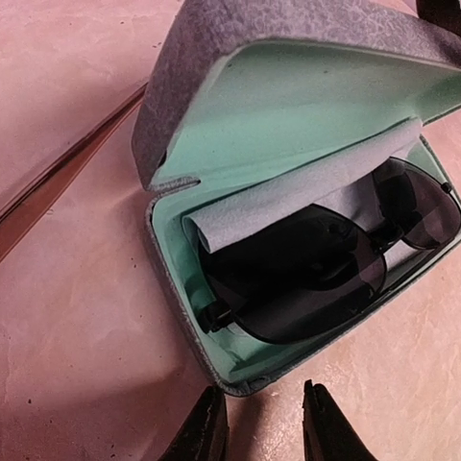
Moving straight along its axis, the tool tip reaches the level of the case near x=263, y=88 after 2.3 centimeters.
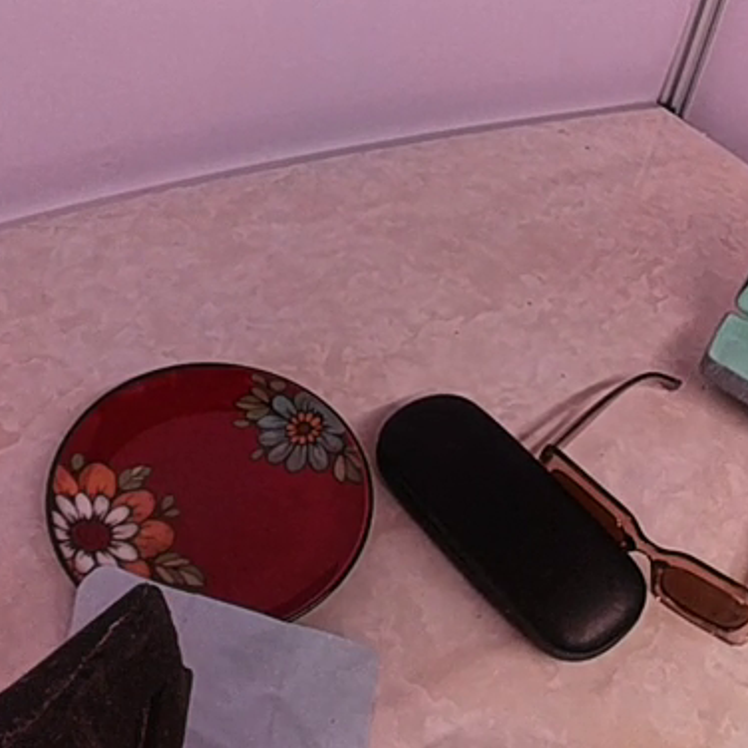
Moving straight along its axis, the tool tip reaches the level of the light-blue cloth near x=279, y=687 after 9.1 centimeters.
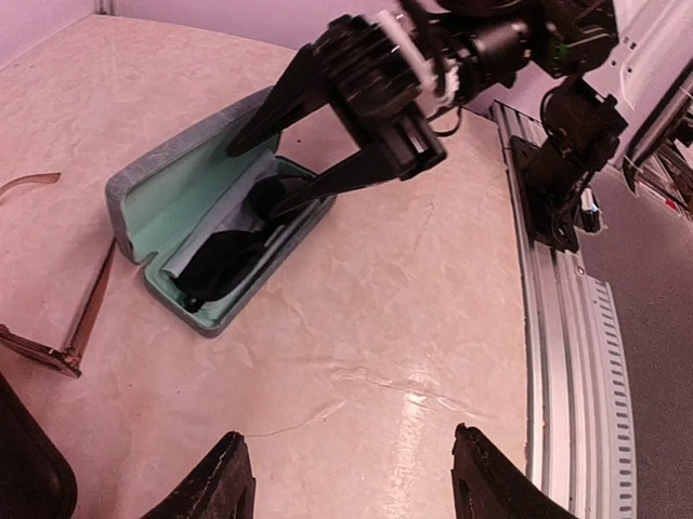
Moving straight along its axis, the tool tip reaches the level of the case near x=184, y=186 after 16.5 centimeters.
